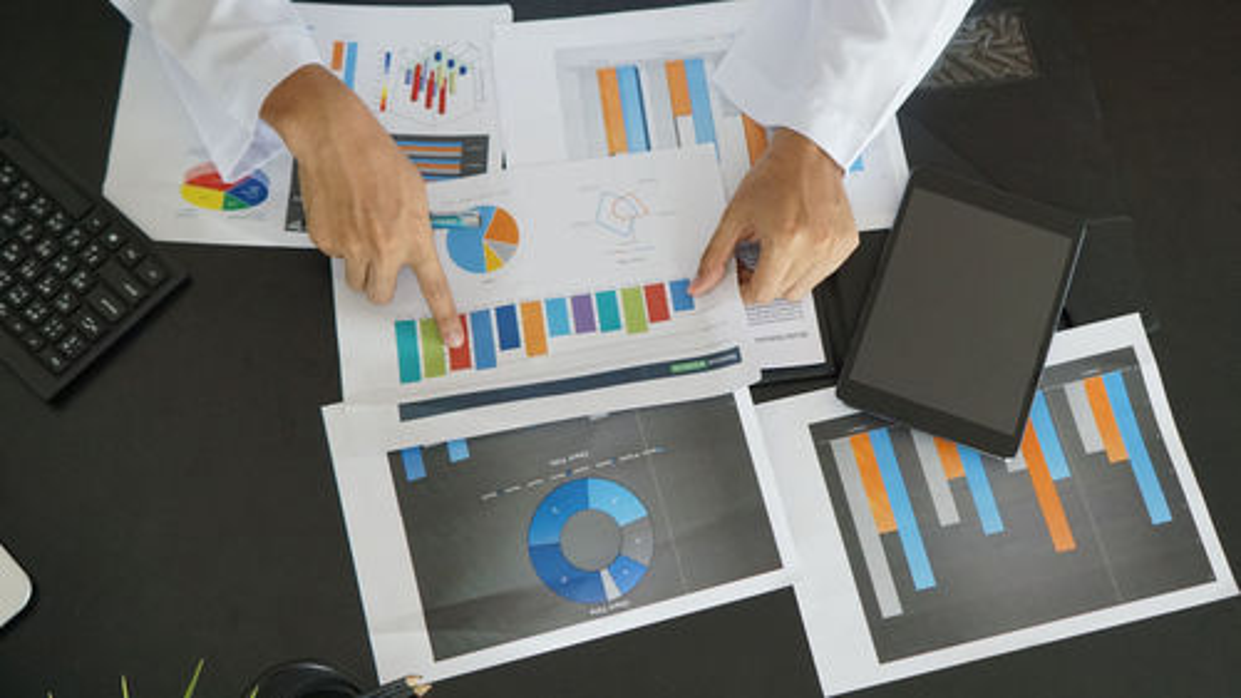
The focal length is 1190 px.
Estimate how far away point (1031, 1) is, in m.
0.990
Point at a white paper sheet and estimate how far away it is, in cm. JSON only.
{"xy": [1023, 550], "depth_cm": 86.3}
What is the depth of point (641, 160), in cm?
92.3
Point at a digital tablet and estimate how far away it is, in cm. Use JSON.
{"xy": [961, 311], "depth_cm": 88.8}
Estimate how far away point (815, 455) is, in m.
0.871
